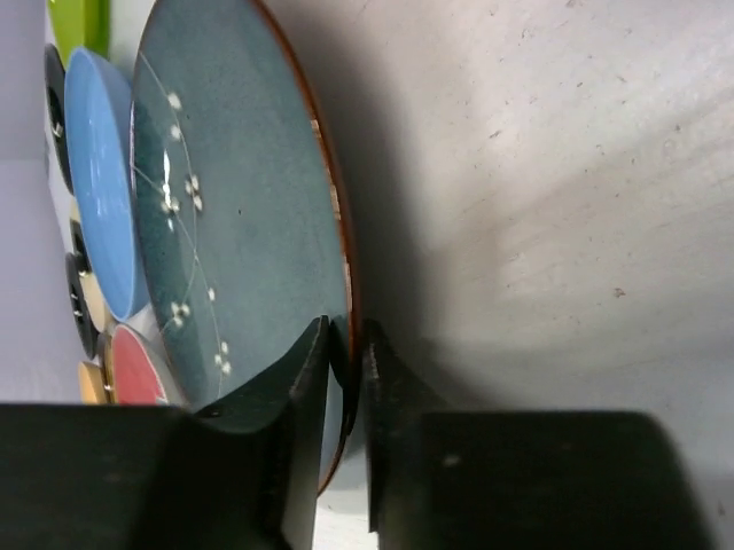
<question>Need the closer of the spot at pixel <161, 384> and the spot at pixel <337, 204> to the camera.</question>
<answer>spot at pixel <337, 204></answer>
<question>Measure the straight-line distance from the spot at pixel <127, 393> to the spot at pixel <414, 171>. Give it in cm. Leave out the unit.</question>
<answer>36.8</answer>
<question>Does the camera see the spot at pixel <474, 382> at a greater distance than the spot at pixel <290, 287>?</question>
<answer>no</answer>
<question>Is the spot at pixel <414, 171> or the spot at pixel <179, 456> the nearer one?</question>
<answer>spot at pixel <179, 456></answer>
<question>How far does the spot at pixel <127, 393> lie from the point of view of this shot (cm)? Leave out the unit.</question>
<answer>38.8</answer>
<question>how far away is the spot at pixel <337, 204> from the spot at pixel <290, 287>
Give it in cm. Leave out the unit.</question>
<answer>6.3</answer>
